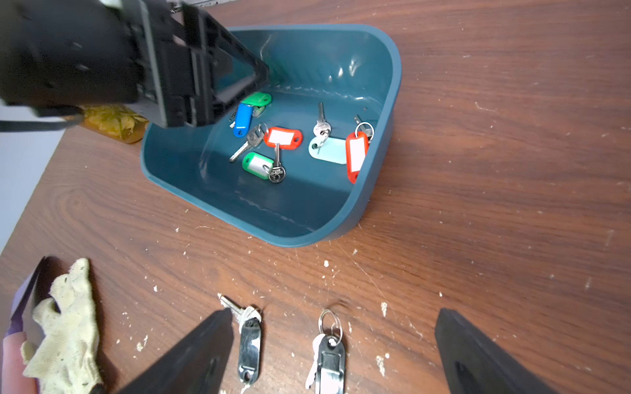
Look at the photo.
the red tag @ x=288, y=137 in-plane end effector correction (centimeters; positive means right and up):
(-4.1, 3.3)
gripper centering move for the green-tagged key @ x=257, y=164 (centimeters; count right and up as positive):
(-7.7, 0.6)
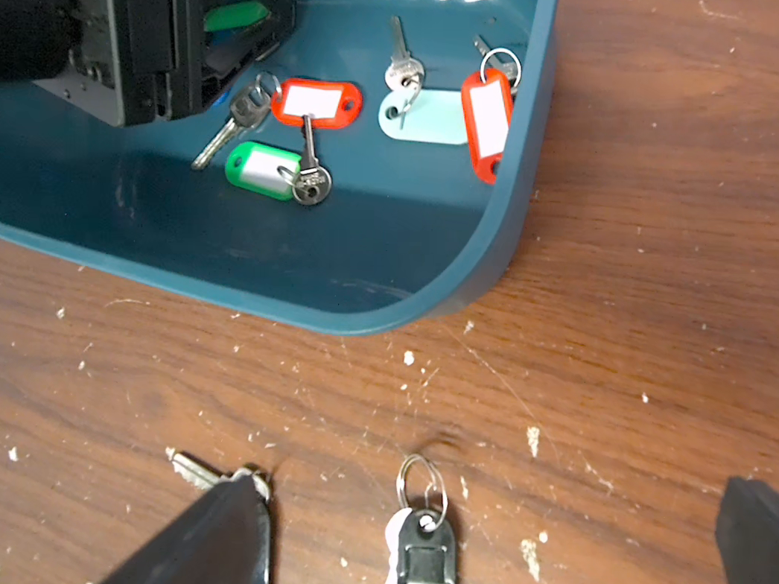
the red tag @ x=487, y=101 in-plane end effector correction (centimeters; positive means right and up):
(0.9, 3.6)
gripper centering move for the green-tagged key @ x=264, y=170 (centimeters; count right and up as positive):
(-9.9, 0.1)
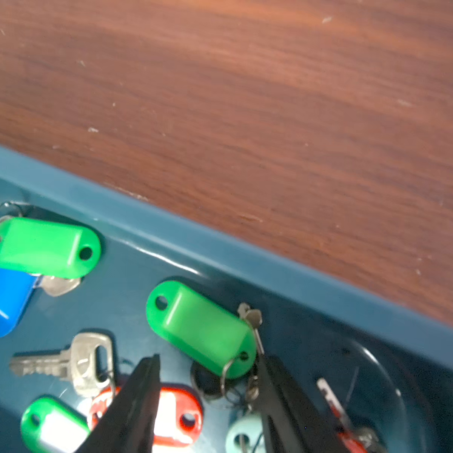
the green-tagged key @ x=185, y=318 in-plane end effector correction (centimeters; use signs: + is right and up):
(-0.5, 0.7)
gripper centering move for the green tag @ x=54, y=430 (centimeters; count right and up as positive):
(-6.5, -4.1)
